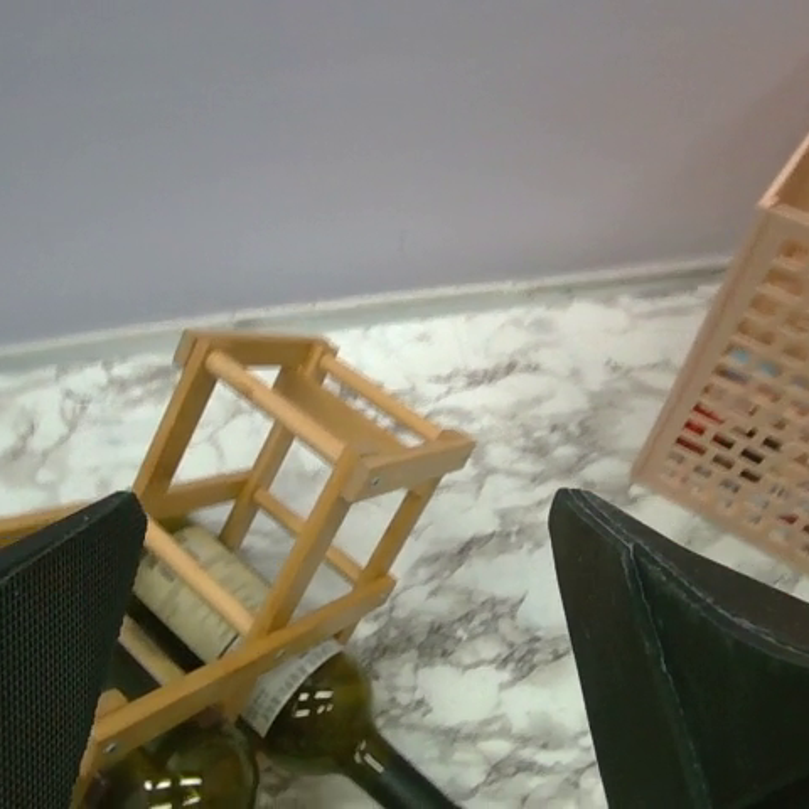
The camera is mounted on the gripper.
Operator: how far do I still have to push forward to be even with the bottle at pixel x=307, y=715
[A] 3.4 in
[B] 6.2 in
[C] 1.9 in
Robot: [C] 1.9 in
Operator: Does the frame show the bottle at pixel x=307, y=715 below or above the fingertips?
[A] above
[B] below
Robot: [B] below
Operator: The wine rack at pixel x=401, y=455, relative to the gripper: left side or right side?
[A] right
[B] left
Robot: [A] right
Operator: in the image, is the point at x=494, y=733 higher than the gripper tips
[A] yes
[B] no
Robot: [B] no
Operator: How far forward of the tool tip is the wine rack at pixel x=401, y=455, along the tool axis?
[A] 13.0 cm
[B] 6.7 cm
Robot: [A] 13.0 cm
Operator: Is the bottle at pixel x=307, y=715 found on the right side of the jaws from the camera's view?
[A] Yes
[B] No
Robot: [B] No
